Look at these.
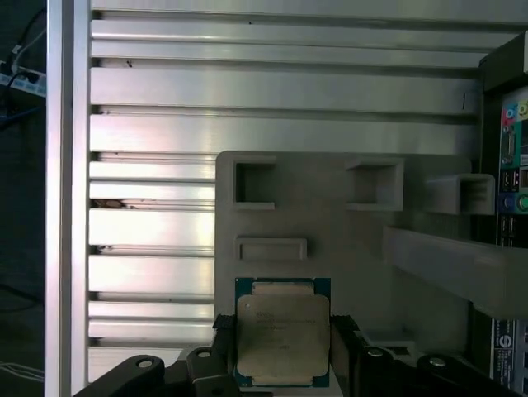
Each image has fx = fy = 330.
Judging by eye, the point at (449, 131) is 0.278 metres from the camera.
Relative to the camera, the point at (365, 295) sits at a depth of 0.275 metres.
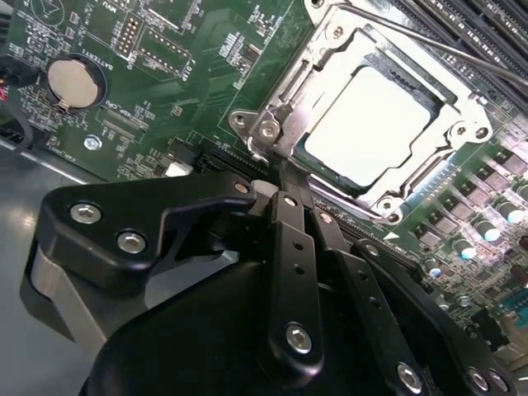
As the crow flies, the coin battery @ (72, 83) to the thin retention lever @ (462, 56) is 0.159 metres.
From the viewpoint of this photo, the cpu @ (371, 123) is 0.140 metres away.
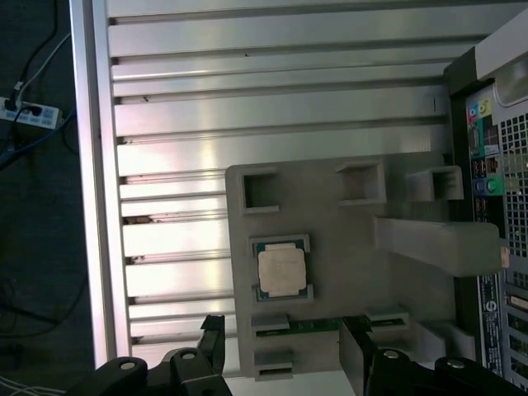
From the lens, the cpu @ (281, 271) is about 0.301 metres away.
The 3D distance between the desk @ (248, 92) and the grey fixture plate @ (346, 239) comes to 0.174 metres.
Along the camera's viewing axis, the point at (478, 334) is 0.309 metres out.
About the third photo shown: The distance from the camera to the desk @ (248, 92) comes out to 0.322 metres.
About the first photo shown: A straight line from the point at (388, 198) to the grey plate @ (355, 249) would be 0.053 metres long.
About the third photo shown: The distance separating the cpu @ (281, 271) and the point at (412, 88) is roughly 0.224 metres.
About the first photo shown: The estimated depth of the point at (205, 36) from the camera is 0.274 metres.
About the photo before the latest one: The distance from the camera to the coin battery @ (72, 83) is 0.134 metres.
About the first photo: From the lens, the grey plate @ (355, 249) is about 0.274 metres away.
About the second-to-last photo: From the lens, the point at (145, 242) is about 0.072 metres away.
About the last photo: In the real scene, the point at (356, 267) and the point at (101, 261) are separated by 0.250 metres, point to point.
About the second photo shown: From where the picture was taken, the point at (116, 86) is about 0.141 metres away.
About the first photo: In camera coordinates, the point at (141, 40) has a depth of 0.273 metres.
